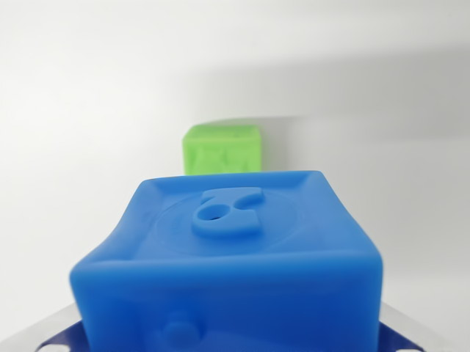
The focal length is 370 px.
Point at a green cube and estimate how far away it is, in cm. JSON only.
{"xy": [214, 149], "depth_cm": 25.2}
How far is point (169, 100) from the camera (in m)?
0.294
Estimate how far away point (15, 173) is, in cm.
31.2
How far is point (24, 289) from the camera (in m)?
0.344
